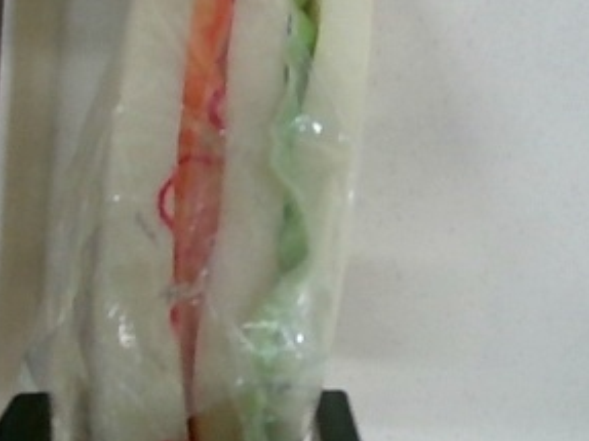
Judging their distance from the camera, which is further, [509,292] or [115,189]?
[509,292]

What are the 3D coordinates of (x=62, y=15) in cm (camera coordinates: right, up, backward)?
(-5.9, 5.2, -19.7)

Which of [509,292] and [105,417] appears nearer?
[105,417]

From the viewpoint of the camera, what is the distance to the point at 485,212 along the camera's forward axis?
214 mm

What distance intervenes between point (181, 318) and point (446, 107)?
9.8 cm

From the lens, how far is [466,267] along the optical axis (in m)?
0.22

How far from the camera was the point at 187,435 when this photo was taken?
0.451 ft

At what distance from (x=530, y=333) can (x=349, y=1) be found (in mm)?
115

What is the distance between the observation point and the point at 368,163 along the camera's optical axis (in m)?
0.21

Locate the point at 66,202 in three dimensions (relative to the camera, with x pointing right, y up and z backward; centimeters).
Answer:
(-5.4, 0.5, -19.0)

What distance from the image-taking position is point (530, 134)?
0.674 ft

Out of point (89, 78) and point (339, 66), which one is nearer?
point (339, 66)

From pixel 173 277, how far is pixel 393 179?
0.09m

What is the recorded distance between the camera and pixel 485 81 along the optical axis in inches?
7.89

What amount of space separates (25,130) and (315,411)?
11.0cm

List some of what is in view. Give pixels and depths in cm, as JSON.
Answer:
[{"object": "sandwich", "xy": [232, 236], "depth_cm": 14.1}]

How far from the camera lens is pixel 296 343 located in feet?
0.46

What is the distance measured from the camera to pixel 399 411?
0.24 m
